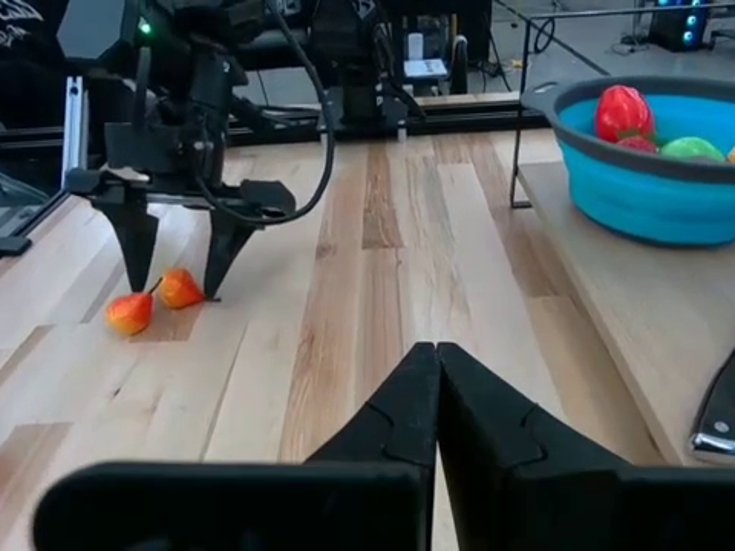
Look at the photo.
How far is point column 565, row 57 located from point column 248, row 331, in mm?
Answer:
The distance is about 4081 millimetres.
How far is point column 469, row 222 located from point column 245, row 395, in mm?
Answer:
The distance is about 279 millimetres.
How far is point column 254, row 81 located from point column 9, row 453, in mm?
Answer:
The distance is about 897 millimetres.
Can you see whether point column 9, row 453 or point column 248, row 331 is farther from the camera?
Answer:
Point column 248, row 331 lies farther out.
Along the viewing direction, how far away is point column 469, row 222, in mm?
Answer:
Approximately 498 millimetres.
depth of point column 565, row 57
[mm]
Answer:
Close to 3731 millimetres.
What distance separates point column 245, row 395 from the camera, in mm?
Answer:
I'd say 338 millimetres.
